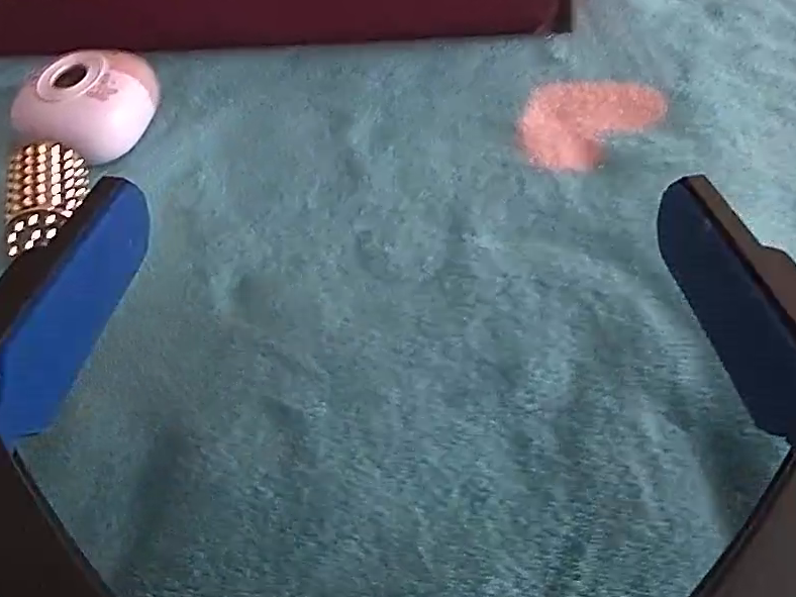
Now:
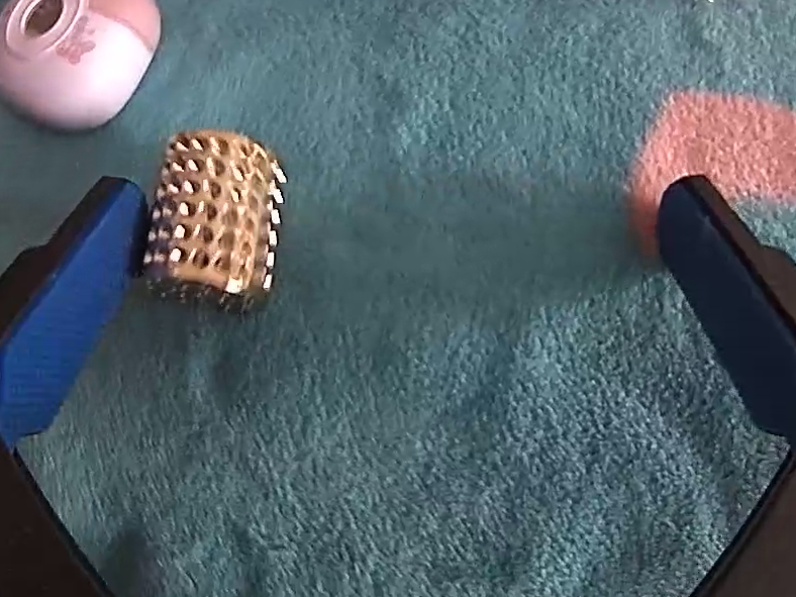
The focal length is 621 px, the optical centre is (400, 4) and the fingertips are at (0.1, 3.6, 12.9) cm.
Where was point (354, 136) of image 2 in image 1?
[317, 140]
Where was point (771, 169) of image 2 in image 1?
[618, 114]
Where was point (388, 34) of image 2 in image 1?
[330, 86]
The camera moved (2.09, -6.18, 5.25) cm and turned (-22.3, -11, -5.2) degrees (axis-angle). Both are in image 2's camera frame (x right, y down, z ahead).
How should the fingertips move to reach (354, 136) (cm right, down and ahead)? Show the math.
Same point in image 1: (317, 140)
Lens distortion: small
Without the rotation = (317, 140) rotated by (22.3, 11, 5.2) degrees = (438, -108)
Shift in y = -108 - 136 = -244 px
Pixels from centre = -108 - 4 = -112 px
Depth = (focal length · move down - pixels from centre · move ahead) / shift = (621 · (-6.18) - (-112) · 5.25) / (-244) = (-3837.78 - (-588)) / (-244) = -3249.78 / (-244) = 13.3 cm
Right of the camera = (x - centre x) · depth / focal length = (354 - 400) · 13.3 / 621 = -1.0 cm
Down from the camera = (y - centre y) · depth / focal length = (136 - 4) · 13.3 / 621 = 2.8 cm
From the fingertips = (right, down, depth) - fingertips = (-1.0, 2.8, 13.3) - (0.1, 3.6, 12.9) = (-1.1, -0.8, 0.4) cm
Would closing now pinch that exact spot? maybe
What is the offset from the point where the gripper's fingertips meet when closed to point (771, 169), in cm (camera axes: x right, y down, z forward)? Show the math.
Same point in image 1: (618, 114)
Lens distortion: noticeable, but triangulation still works here
Without the rotation = (618, 114) rotated by (22.3, 11, 5.2) degrees = (764, -105)
Shift in y = -105 - 169 = -274 px
Pixels from centre = -105 - 4 = -109 px
Depth = (focal length · move down - pixels from centre · move ahead) / shift = (621 · (-6.18) - (-109) · 5.25) / (-274) = (-3837.78 - (-572.25)) / (-274) = -3265.53 / (-274) = 11.9 cm
Right of the camera ≈ 8.4 cm
Down from the camera ≈ 3.7 cm
From the fingertips = (right, down, depth) - fingertips = (8.4, 3.7, 11.9) - (0.1, 3.6, 12.9) = (8.3, 0.1, -1.0) cm
Would closing now pinch that exact spot? no
